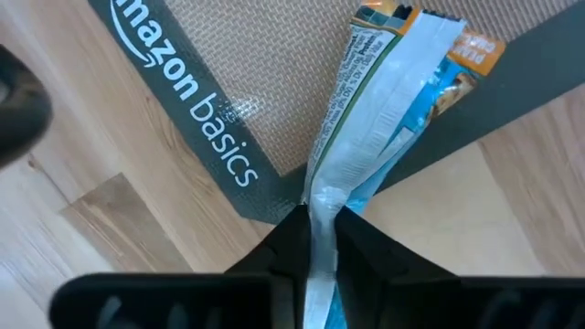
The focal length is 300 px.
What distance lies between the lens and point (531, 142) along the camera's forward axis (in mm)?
109

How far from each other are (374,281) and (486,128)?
0.082 m

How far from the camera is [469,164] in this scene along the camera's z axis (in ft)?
0.372

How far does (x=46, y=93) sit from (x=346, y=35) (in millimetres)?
124

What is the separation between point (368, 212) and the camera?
12.2 centimetres

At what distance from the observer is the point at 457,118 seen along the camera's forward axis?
109 millimetres

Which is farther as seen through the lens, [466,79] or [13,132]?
[13,132]

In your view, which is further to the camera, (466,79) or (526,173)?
(526,173)

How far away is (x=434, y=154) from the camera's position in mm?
113

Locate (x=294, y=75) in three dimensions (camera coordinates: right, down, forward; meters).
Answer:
(0.000, -0.034, 0.111)

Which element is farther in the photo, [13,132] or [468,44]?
[13,132]

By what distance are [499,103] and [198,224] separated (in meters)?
0.129

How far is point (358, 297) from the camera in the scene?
2.88 inches

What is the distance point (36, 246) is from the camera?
14.3 cm

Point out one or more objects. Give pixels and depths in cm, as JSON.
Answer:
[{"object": "bar", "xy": [317, 212], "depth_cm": 9.8}]

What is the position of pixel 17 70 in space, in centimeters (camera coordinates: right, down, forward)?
(-11.3, -3.9, 12.0)

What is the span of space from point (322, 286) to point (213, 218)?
0.187 feet

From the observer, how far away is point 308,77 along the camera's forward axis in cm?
11.0
